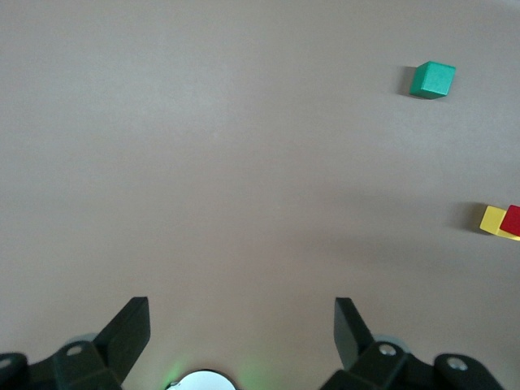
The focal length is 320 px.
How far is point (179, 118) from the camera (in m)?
0.616
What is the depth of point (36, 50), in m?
0.598
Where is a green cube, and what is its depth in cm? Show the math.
Pixel: (434, 76)
Edge pixels: (414, 75), (450, 85)
Span in the image = sqrt((450 - 414)**2 + (85 - 75)**2) = 37 px
Real span ~ 6.3 cm
Distance = focal length * real span / span in the image = 320 * 6.3 / 37 = 54.5 cm
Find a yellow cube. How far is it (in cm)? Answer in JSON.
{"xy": [493, 215], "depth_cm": 61.4}
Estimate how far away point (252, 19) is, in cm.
57.7
